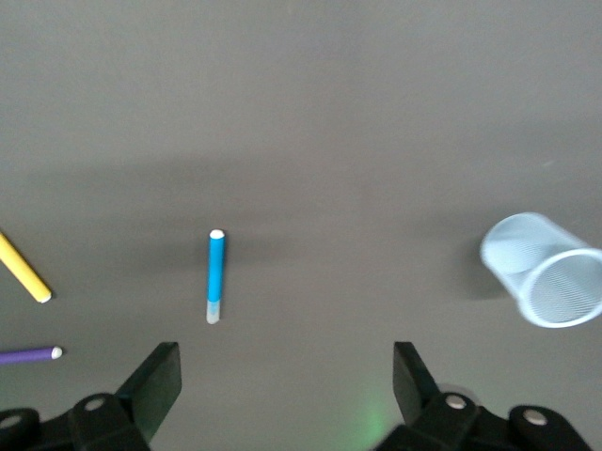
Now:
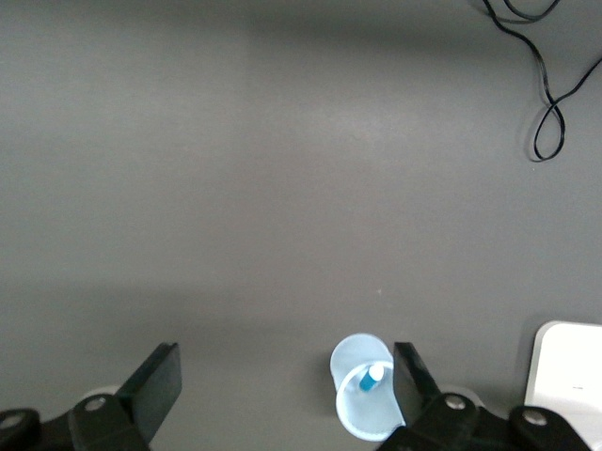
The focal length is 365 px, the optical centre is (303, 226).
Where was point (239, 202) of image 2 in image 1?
[371, 72]
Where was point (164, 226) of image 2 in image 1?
[278, 121]
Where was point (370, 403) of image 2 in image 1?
[544, 290]
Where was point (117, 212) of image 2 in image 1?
[217, 112]
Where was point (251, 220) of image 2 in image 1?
[388, 94]
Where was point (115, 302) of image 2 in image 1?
[237, 217]
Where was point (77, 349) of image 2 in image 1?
[208, 269]
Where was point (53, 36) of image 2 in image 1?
out of view
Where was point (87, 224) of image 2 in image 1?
[186, 132]
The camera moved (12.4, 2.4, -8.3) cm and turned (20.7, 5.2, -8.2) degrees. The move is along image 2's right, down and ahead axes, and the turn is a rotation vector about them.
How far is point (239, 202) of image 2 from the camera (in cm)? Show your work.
Match in image 1: (371, 72)
Lens distortion: small
Without the rotation = (371, 72) rotated by (-20.7, -5.2, 8.2) degrees = (344, 221)
Parallax in x = 344 - 239 = 105 px
Pixels from centre = 344 - 303 = 41 px
Depth = (focal length * move right - pixels from centre * move ahead) / parallax = (365 * 12.4 - 41 * (-8.3)) / 105 = (4526 - (-340.3)) / 105 = 4866.3 / 105 = 46.3 cm
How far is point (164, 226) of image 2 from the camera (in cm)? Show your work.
Match in image 1: (278, 121)
Lens distortion: small
Without the rotation = (278, 121) rotated by (-20.7, -5.2, 8.2) degrees = (251, 250)
Parallax in x = 251 - 164 = 87 px
Pixels from centre = 251 - 303 = -52 px
Depth = (focal length * move right - pixels from centre * move ahead) / parallax = (365 * 12.4 - (-52) * (-8.3)) / 87 = (4526 - 431.6) / 87 = 4094.4 / 87 = 47.1 cm
